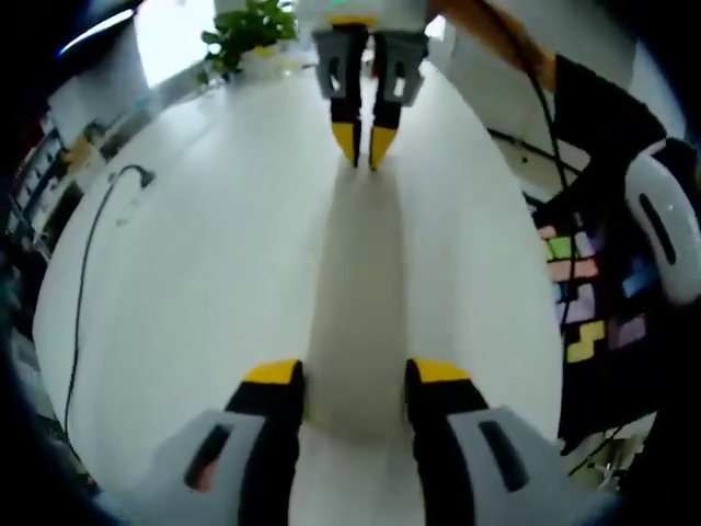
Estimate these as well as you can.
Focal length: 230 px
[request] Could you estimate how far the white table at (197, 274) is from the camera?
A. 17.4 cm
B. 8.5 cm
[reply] A
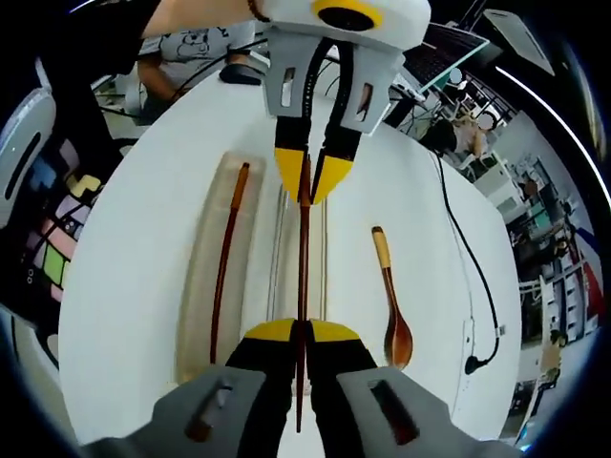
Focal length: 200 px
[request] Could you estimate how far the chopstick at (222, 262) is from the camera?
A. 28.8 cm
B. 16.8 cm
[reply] B
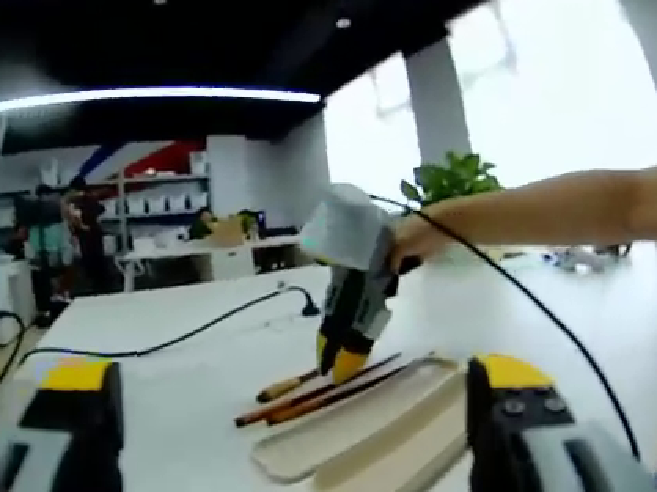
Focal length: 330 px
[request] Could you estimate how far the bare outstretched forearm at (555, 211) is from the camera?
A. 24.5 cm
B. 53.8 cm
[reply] A
